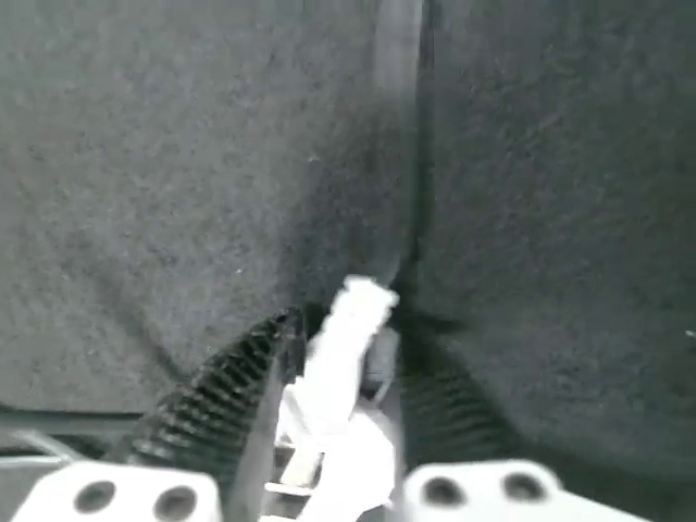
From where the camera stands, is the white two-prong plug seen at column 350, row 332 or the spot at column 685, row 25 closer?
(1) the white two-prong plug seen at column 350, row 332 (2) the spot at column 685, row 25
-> (2)
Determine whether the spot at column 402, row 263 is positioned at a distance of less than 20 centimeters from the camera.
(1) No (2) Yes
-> (2)
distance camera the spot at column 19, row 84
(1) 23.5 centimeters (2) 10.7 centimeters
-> (2)
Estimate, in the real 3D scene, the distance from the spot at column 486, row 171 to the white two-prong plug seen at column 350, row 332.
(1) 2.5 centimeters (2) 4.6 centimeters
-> (2)
